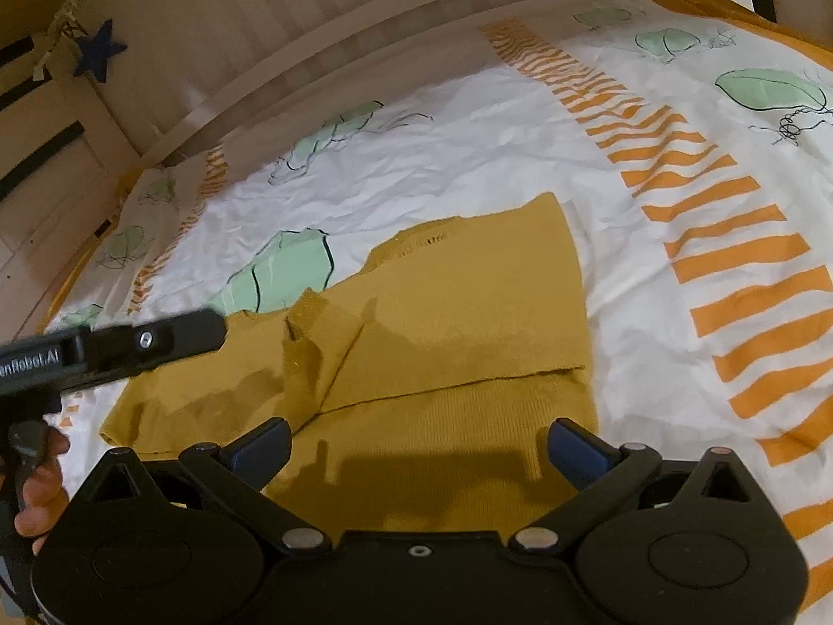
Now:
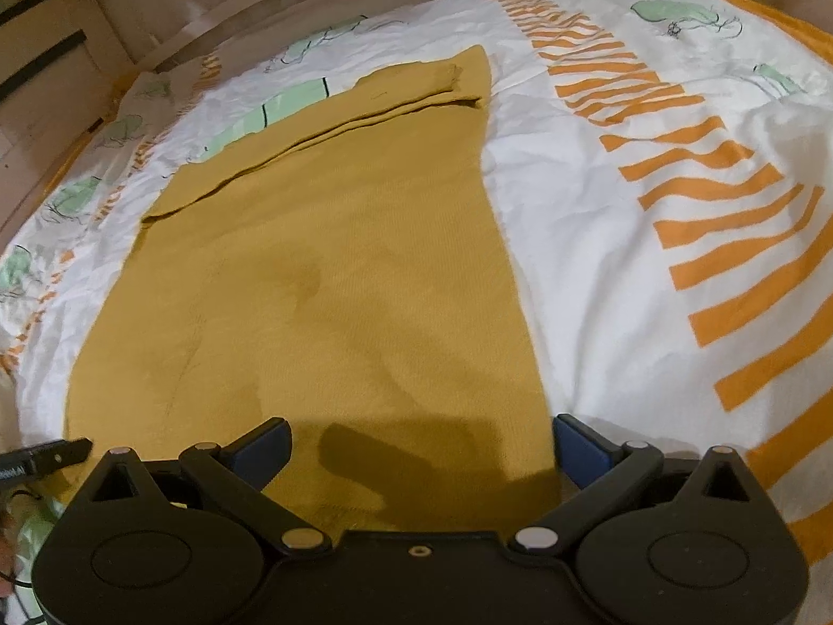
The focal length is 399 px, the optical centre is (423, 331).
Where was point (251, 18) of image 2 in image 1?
[256, 104]
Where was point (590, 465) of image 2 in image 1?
on the gripper
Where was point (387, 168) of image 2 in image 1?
hidden
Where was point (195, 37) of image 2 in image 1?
[199, 128]
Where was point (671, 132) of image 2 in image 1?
out of view
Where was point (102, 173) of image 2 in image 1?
[104, 300]
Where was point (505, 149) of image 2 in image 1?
hidden
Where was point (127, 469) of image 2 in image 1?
on the gripper
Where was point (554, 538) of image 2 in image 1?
on the gripper
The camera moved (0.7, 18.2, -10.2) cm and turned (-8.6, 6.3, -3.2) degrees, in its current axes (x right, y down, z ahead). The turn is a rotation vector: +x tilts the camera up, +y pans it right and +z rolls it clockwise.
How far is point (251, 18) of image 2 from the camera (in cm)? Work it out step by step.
Same point in image 1: (256, 104)
Lens distortion: too large to triangulate
Estimated depth ≈ 91.4 cm
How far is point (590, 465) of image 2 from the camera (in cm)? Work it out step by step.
Same point in image 1: it moves with the camera, so can't triangulate
Estimated depth ≈ 9.6 cm
